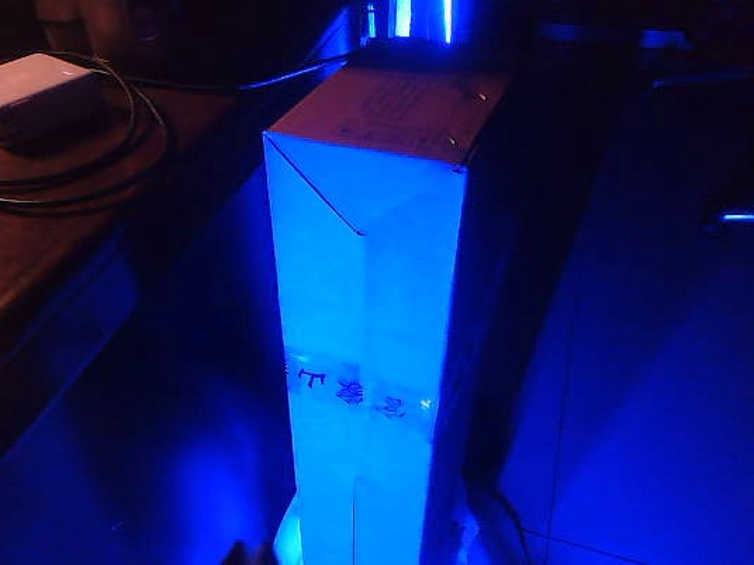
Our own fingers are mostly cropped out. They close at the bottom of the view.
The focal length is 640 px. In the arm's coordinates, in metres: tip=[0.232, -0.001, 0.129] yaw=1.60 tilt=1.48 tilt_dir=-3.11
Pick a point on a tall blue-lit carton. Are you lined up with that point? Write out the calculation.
Tall blue-lit carton: pixel (381, 364)
Spot straight below the gripper: below the image
Error right in the image ~ 0.034 m
Error up in the image ~ 0.254 m
Image right, in the arm's axes = (cos(yaw), sin(yaw)) = (cos(1.60), sin(1.60)) = (-0.029, 1.000)
Image up, in the arm's axes = (-sin(yaw), cos(yaw)) = (-1.000, -0.029)
Move = error right * image right + error up * image up = 0.034 * (-0.029, 1.000) + 0.254 * (-1.000, -0.029) = (-0.255, 0.027) m
Goal = tip + move = (0.232, -0.001) + (-0.255, 0.027) = (-0.023, 0.026) m
Distance to move = sqrt((-0.255)**2 + 0.027**2) = 0.256 m
Lined up (within 0.02 m)? 0.256 >= 0.02, so no
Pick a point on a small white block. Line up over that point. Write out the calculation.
Small white block: pixel (27, 96)
Spot straight below the gripper: below the image
Error right in the image ~ -0.185 m
Error up in the image ~ 0.354 m
Image right, in the arm's axes = (cos(yaw), sin(yaw)) = (cos(1.60), sin(1.60)) = (-0.029, 1.000)
Image up, in the arm's axes = (-sin(yaw), cos(yaw)) = (-1.000, -0.029)
Move = error right * image right + error up * image up = -0.185 * (-0.029, 1.000) + 0.354 * (-1.000, -0.029) = (-0.349, -0.195) m
Goal = tip + move = (0.232, -0.001) + (-0.349, -0.195) = (-0.117, -0.196) m
Distance to move = sqrt((-0.349)**2 + (-0.195)**2) = 0.400 m
Lined up before the move (within 0.02 m)? 0.400 >= 0.02, so no
